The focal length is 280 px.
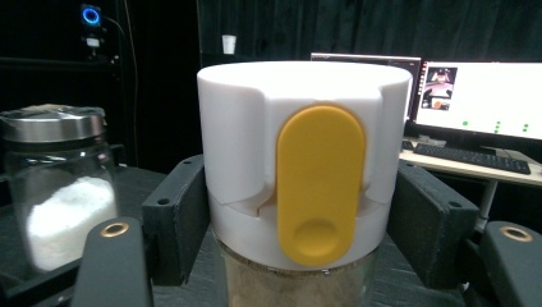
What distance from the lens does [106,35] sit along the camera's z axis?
1.214m

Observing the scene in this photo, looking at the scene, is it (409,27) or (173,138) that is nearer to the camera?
(173,138)

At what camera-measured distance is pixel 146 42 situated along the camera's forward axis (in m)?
1.290

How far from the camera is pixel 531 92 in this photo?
4.558 ft

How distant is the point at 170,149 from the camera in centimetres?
137.5

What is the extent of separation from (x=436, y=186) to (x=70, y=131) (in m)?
0.216

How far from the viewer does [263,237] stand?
0.069 m

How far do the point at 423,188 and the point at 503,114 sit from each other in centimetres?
185.8

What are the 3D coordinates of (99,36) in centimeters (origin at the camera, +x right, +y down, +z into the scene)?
(-74.2, -50.6, 119.4)

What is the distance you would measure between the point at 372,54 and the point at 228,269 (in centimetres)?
215.1

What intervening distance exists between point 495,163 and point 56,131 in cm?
167.2

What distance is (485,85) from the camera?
4.951ft

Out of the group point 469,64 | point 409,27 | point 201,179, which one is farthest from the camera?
point 409,27

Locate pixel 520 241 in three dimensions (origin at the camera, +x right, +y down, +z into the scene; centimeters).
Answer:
(5.4, 1.9, 6.0)

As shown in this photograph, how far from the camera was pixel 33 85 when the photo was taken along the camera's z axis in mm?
1003

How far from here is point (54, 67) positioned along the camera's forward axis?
1054 mm

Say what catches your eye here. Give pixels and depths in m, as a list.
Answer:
- canister (301, 173): 0.059 m
- white-lidded container (304, 192): 0.061 m
- jar (60, 192): 0.194 m

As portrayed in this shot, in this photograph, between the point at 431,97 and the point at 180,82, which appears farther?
the point at 431,97
